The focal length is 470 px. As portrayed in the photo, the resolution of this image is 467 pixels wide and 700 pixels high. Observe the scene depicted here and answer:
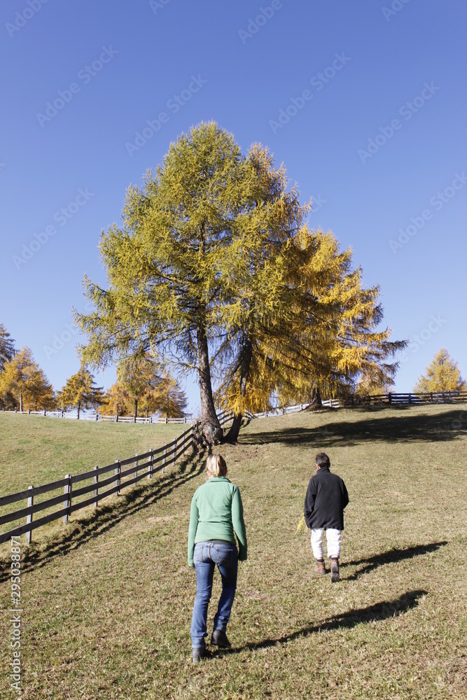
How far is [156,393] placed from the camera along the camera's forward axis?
2034 inches

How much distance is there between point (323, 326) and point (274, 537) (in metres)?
13.1

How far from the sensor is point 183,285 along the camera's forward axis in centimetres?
1931

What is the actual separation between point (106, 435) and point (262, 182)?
16791 mm

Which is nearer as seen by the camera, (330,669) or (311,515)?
(330,669)

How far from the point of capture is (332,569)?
22.5 ft

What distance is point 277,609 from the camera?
5.94 m

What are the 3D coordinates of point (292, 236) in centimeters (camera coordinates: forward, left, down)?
(2170, -272, -522)

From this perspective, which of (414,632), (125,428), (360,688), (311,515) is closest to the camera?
(360,688)

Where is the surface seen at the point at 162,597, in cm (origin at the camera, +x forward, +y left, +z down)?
(661, 101, 348)

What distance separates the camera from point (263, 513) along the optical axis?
11.1 meters

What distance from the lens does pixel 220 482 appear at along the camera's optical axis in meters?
4.71

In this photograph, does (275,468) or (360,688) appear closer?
(360,688)

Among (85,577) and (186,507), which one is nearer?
(85,577)

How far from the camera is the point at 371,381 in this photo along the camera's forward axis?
1174 inches

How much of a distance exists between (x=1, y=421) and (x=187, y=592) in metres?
25.7

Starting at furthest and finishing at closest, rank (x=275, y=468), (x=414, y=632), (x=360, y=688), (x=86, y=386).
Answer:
(x=86, y=386)
(x=275, y=468)
(x=414, y=632)
(x=360, y=688)

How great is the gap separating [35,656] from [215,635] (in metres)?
2.06

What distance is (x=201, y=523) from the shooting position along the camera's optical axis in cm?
464

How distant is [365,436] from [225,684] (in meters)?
19.2

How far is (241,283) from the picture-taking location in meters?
17.9

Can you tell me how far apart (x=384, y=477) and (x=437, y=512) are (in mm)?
3615

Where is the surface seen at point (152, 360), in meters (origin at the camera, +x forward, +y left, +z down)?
(19.70, 3.38, 0.46)
